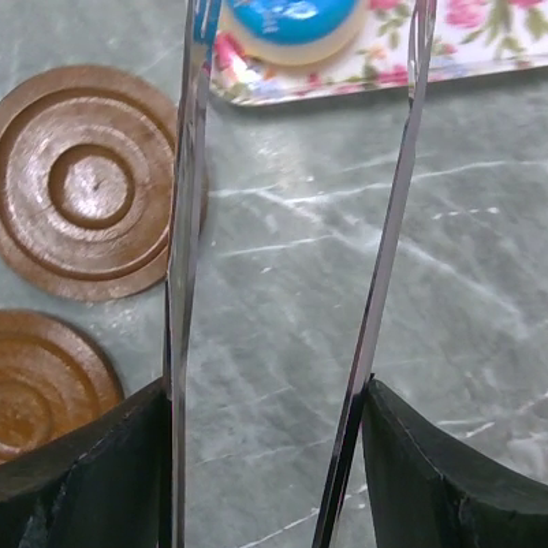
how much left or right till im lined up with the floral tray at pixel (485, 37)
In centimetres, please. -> 10.1 centimetres to the right
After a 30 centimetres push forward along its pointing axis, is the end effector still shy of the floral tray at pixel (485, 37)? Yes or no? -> no
